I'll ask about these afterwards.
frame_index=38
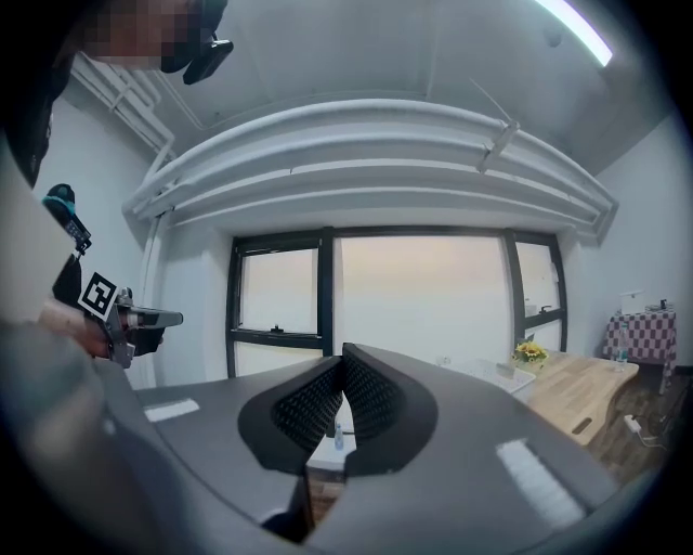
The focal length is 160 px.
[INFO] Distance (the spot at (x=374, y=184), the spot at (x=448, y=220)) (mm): 638
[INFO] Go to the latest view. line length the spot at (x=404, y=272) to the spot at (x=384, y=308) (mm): 318
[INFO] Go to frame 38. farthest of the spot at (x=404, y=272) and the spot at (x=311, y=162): spot at (x=404, y=272)
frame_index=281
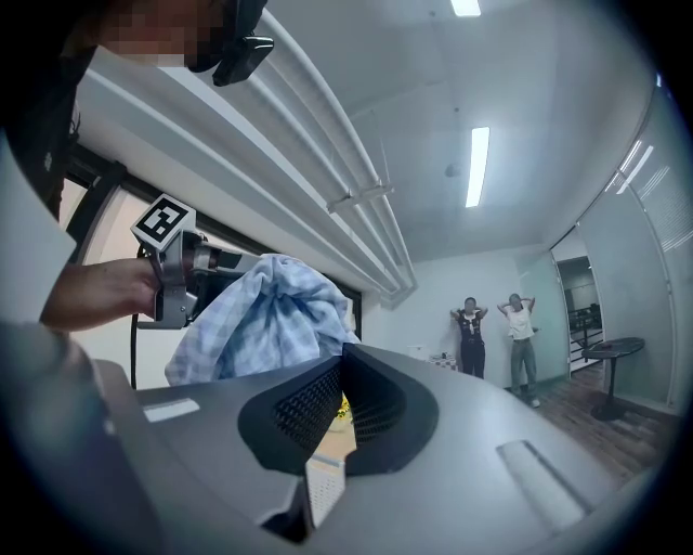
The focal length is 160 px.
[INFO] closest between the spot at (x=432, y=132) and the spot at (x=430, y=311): spot at (x=432, y=132)
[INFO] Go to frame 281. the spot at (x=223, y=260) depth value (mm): 183
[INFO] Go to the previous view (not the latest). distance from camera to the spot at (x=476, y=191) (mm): 917
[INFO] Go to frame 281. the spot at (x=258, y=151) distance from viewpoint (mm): 647
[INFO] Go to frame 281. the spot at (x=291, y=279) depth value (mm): 186
